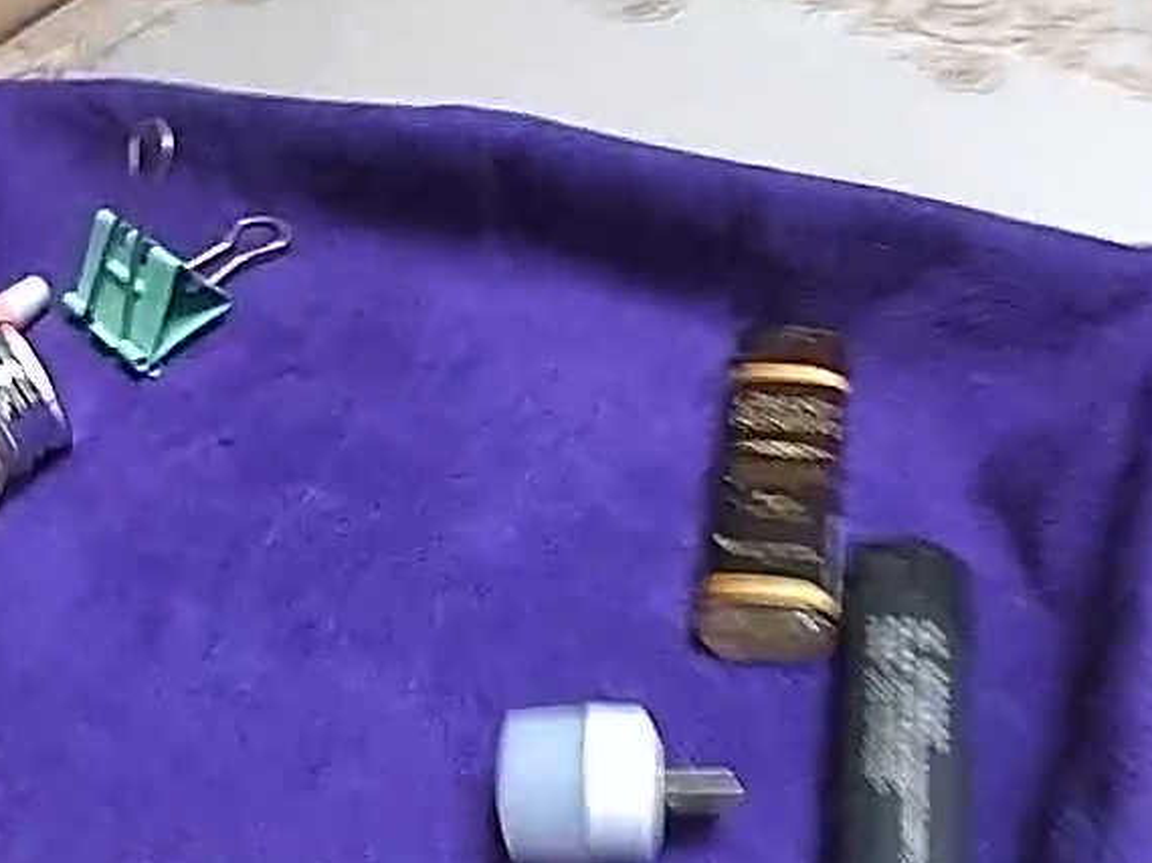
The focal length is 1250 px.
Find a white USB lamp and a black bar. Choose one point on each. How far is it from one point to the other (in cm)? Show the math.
White USB lamp: pixel (589, 789), depth ≈ 17.4 cm
Black bar: pixel (902, 789), depth ≈ 18.5 cm
Gap in the image plane ≈ 4.6 cm
Depth gap = 18.5 − 17.4 = 1.1 cm
Total distance = √(gap in the image plane² + depth gap²) = √(4.6² + 1.1²) = 4.7 cm
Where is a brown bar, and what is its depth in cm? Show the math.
Location: (781, 496)
Edges: (707, 493), (842, 499)
Size in the image = √((842 − 707)² + (499 − 493)²) = 135 px
Physical size ≈ 2.4 cm
Distance from the camera = focal length × physical size / size in the image = 1250 × 2.4 / 135 = 22.2 cm
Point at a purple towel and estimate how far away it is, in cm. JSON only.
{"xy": [366, 607], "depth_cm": 21.9}
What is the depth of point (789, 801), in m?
0.195
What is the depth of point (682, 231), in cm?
26.0
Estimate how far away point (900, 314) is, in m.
0.250
